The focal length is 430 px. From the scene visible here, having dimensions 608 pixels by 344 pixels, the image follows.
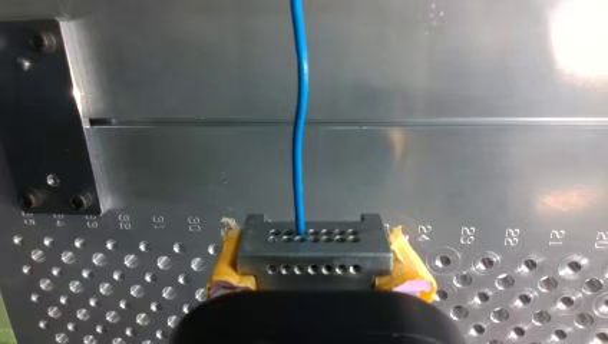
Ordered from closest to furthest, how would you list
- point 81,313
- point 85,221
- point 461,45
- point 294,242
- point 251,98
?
1. point 294,242
2. point 461,45
3. point 251,98
4. point 85,221
5. point 81,313

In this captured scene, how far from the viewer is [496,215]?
0.203 meters

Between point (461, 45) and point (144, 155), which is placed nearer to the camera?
point (461, 45)

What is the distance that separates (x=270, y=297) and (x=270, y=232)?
0.132ft

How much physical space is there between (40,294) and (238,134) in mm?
170

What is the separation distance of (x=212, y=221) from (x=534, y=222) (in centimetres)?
15.8

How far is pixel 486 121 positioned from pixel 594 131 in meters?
0.044

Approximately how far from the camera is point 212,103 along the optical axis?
0.206m

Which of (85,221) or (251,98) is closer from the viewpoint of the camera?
(251,98)

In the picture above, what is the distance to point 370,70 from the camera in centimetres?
18.9

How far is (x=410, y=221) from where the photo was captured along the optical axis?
0.693 ft

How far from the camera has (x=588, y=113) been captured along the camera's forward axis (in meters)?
0.181

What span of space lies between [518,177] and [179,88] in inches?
6.36

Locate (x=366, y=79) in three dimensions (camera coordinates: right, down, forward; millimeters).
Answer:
(27, -46, 190)

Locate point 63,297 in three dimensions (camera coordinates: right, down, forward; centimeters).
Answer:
(-14.9, 7.0, 26.8)

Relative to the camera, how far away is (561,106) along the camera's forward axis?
18.2cm

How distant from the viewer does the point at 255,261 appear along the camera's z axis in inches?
4.48

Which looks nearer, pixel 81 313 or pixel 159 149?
pixel 159 149

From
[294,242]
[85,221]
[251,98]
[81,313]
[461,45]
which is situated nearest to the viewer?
[294,242]

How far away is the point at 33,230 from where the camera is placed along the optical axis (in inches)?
9.84

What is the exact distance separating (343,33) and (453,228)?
105mm

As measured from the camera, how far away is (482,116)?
18.8cm

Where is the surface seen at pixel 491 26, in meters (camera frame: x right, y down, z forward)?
(0.075, -0.064, 0.175)
